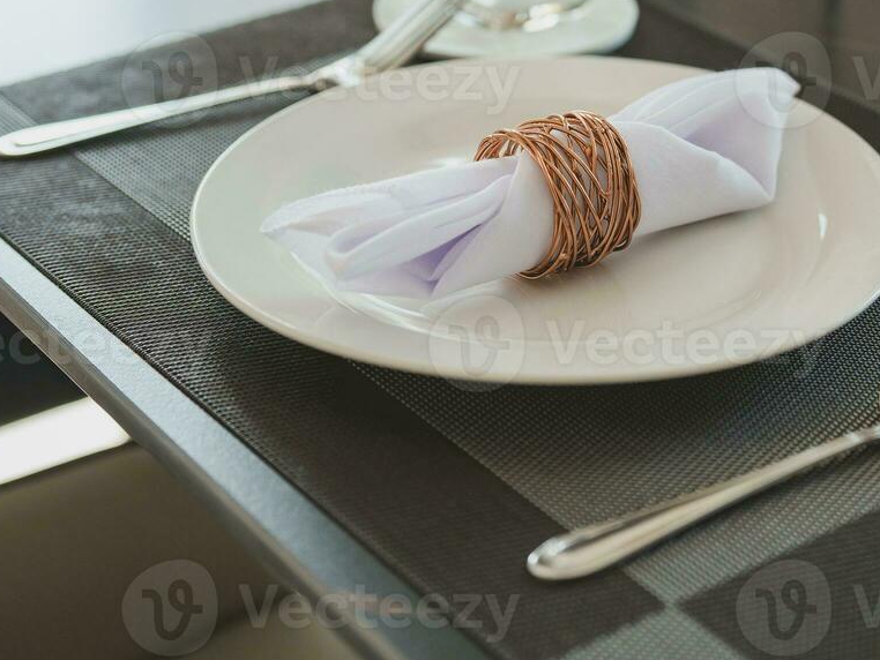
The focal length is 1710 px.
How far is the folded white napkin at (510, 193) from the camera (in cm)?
57.1
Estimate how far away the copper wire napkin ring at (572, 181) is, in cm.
58.6
